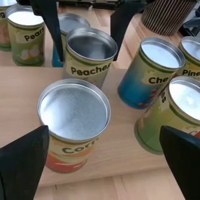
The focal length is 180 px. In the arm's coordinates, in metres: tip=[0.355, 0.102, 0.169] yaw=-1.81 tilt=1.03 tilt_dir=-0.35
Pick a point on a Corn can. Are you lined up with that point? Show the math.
Corn can: pixel (74, 122)
Spot straight below the gripper: (72, 193)
Error right in the image ≈ -0.017 m
Error up in the image ≈ 0.032 m
Image right, in the arm's axes = (cos(yaw), sin(yaw)) = (cos(-1.81), sin(-1.81)) = (-0.237, -0.972)
Image up, in the arm's axes = (-sin(yaw), cos(yaw)) = (0.972, -0.237)
Move = error right × image right + error up × image up = -0.017 × (-0.237, -0.972) + 0.032 × (0.972, -0.237) = (0.035, 0.009) m
Goal = tip + move = (0.355, 0.102) + (0.035, 0.009) = (0.390, 0.111) m
Distance to move = √(0.035² + 0.009²) = 0.036 m
Lined up (within 0.02 m)? 0.036 ≥ 0.02, so no
